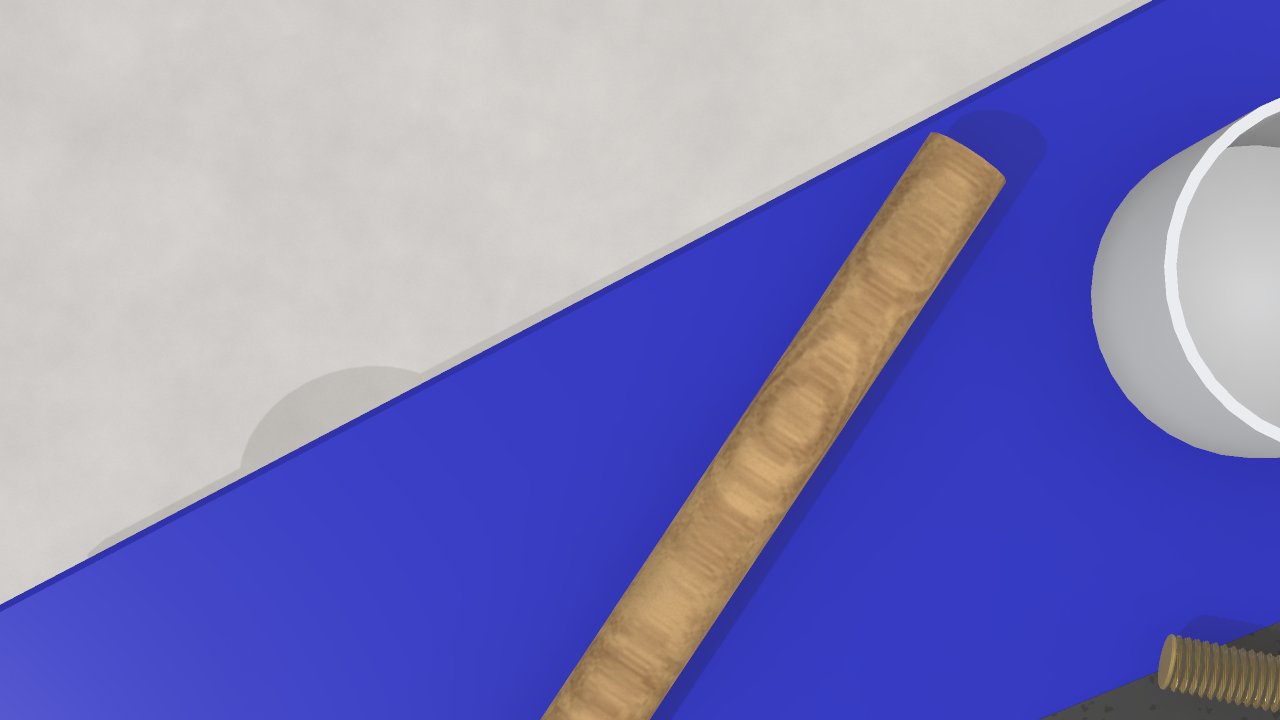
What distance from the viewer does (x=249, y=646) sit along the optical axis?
2.487ft

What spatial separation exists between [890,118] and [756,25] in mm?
84

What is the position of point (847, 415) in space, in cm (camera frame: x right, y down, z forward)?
(5.7, 1.5, 74.2)

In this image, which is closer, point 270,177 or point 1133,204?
point 1133,204

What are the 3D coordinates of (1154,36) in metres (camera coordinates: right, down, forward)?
(0.145, -0.091, 0.765)

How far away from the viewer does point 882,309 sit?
2.415 ft

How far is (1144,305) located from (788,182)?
0.72 metres

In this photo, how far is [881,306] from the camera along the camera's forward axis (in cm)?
73.6

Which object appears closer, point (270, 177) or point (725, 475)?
point (725, 475)

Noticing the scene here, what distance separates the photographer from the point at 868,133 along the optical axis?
1400mm

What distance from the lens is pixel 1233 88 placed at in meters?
0.77

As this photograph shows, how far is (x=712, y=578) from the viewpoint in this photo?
2.408 feet

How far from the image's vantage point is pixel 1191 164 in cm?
66.8

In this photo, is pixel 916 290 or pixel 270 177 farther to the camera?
pixel 270 177

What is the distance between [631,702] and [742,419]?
8.3 centimetres

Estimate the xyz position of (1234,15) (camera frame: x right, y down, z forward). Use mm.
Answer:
(168, -97, 765)

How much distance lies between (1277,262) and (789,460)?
0.493ft

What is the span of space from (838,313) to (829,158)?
0.67 metres

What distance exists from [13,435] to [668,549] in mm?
734

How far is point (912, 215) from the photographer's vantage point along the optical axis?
0.74 meters

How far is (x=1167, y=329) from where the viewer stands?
2.179ft
